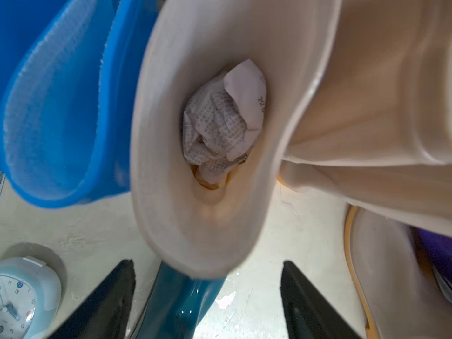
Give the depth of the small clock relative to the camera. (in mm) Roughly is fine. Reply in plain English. In camera coordinates, the small clock has a depth of 274 mm.
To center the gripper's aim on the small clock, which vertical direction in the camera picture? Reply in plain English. To face the small clock head-on, the arm should shift in its camera frame down.
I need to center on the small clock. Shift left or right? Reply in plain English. The side of the gripper that the small clock is on is the left.
